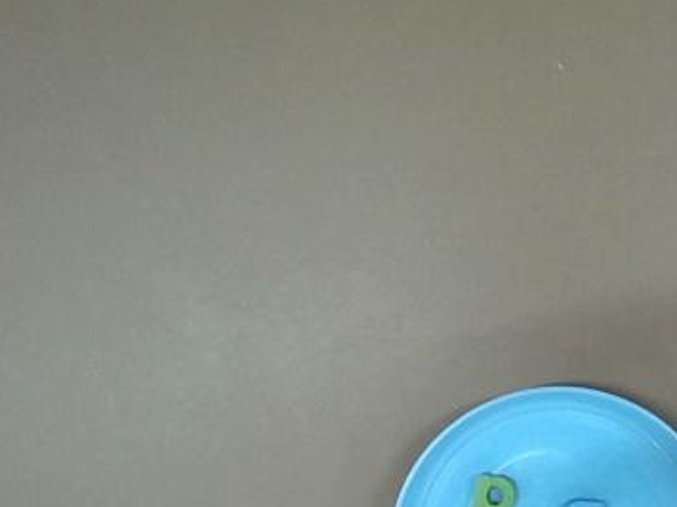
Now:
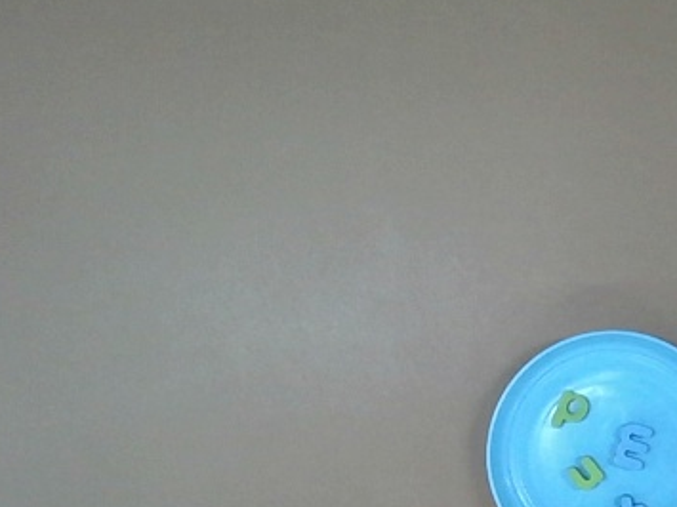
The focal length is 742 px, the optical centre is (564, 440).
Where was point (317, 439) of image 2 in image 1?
out of view
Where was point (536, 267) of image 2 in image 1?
[409, 318]
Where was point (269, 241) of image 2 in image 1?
[28, 347]
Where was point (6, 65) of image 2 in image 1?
out of view
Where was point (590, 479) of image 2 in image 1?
out of view
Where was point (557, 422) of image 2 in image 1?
out of view
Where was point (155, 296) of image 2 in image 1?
out of view
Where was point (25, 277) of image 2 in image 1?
out of view
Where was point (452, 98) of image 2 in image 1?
[244, 104]
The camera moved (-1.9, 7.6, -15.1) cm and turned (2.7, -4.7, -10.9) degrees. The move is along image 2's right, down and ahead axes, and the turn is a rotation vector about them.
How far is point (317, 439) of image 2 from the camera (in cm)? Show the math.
Same point in image 1: out of view, so can't triangulate
Estimated depth ~ 62.0 cm
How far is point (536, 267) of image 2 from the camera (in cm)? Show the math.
Same point in image 1: (409, 318)
Lens distortion: small
Without the rotation = (409, 318) rotated by (-2.7, 4.7, 10.9) degrees = (494, 334)
Parallax in y = 334 - 267 = 67 px
Pixels from centre = 334 - 440 = -106 px
Depth = (focal length * move down - pixels from centre * move ahead) / parallax = (742 * 7.6 - (-106) * (-15.1)) / 67 = (5639.2 - 1600.6) / 67 = 4038.6 / 67 = 60.3 cm
